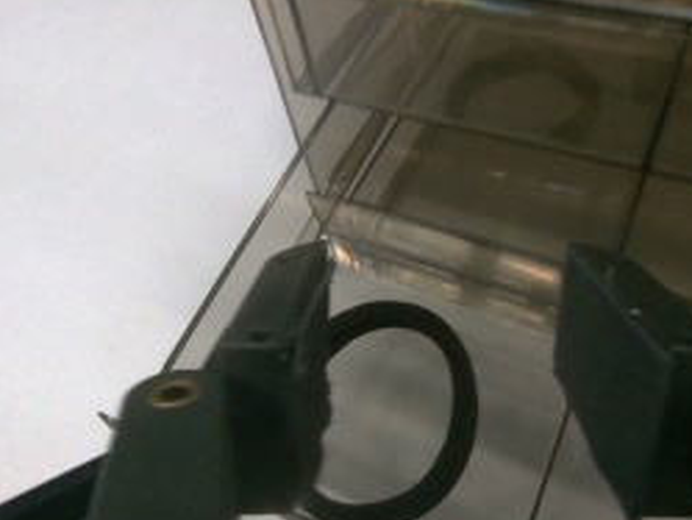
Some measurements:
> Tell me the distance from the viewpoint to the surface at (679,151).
Approximately 10.2 centimetres.
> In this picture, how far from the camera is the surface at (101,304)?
Maybe 21.0 centimetres.
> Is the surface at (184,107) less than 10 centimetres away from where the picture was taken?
nope
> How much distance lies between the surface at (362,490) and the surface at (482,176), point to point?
I'd say 10.8 centimetres.
